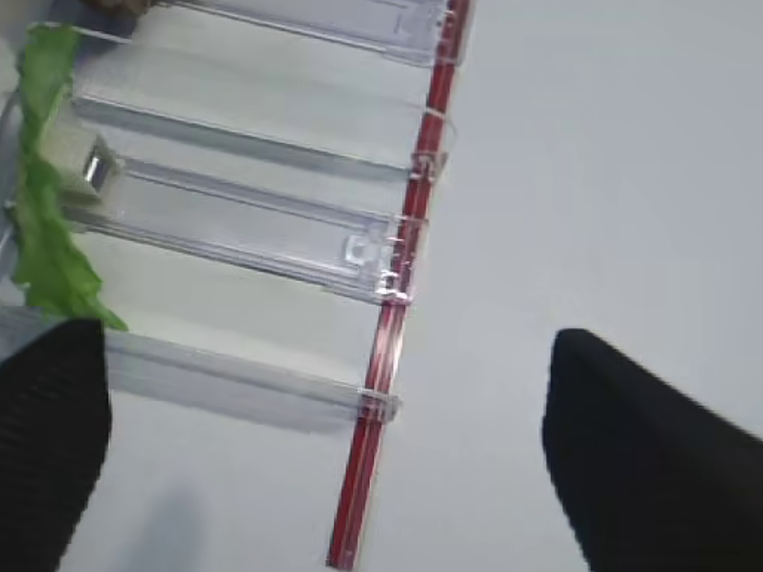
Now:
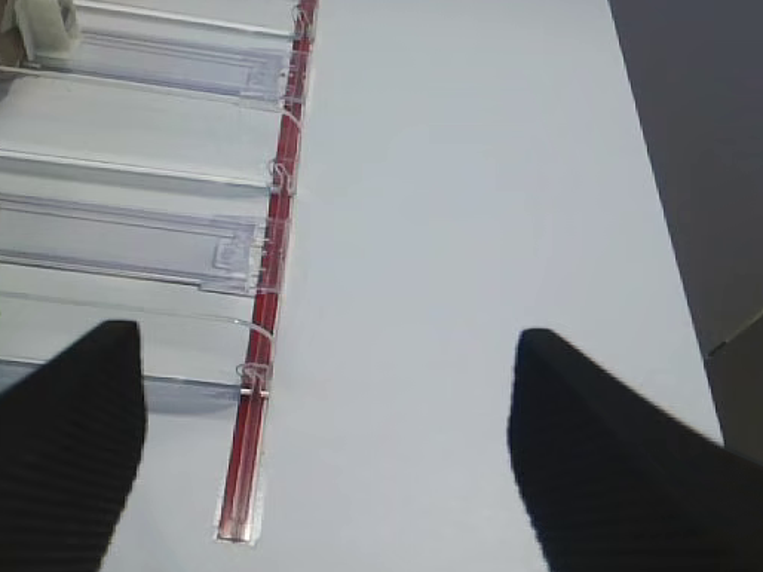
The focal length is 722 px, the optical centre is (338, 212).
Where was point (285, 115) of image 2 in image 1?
[435, 81]
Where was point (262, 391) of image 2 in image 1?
[379, 418]
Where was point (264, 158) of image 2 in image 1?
[407, 131]
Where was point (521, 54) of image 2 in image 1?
[735, 6]
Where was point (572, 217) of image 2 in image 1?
[757, 242]
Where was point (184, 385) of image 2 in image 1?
[302, 398]
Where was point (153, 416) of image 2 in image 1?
[266, 428]
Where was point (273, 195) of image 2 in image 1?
[412, 182]
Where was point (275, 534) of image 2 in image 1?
[379, 569]
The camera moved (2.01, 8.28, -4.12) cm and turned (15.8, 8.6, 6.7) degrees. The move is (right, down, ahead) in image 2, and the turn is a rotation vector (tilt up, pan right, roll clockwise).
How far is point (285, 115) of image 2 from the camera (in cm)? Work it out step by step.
Same point in image 1: (435, 81)
Lens distortion: small
Without the rotation = (435, 81) rotated by (-15.8, -8.6, -6.7) degrees = (321, 278)
Parallax in y = 278 - 115 = 163 px
Pixels from centre = 278 - 212 = 66 px
Depth = (focal length * move down - pixels from centre * move ahead) / parallax = (722 * 8.28 - 66 * (-4.12)) / 163 = (5978.16 - (-271.92)) / 163 = 6250.08 / 163 = 38.3 cm
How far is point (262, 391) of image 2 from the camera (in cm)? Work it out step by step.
Same point in image 1: (379, 418)
Lens distortion: small
Without the rotation = (379, 418) rotated by (-15.8, -8.6, -6.7) degrees = (308, 658)
Parallax in y = 658 - 391 = 267 px
Pixels from centre = 658 - 212 = 446 px
Depth = (focal length * move down - pixels from centre * move ahead) / parallax = (722 * 8.28 - 446 * (-4.12)) / 267 = (5978.16 - (-1837.52)) / 267 = 7815.68 / 267 = 29.3 cm
